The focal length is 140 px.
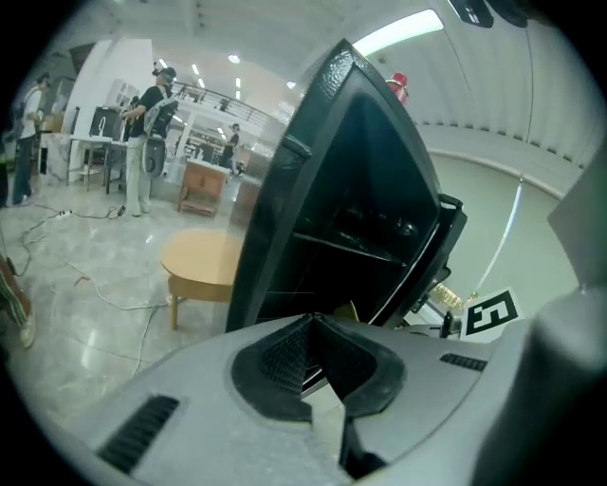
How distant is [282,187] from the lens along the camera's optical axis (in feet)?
0.370

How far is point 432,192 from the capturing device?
21.3cm

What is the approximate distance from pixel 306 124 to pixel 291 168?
0.039 m

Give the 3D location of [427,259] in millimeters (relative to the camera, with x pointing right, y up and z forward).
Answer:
(292, -41, 287)

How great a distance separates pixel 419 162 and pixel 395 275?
0.267 m

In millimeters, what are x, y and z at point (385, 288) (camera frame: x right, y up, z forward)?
(210, -121, 346)

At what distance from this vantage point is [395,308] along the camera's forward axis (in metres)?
0.334

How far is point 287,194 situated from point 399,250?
32.7 cm

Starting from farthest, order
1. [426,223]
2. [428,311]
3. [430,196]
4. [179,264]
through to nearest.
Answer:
1. [428,311]
2. [179,264]
3. [426,223]
4. [430,196]

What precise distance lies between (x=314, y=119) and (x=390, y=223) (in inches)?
12.41

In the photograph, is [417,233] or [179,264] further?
[179,264]

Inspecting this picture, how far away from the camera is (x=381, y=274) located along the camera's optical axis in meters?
0.358

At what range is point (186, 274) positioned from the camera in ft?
1.786

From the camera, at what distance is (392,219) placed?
325mm

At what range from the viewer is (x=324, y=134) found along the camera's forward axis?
10.2 cm

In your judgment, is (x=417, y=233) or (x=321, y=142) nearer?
(x=321, y=142)

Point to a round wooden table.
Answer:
(200,258)

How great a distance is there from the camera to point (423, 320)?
52.30 inches
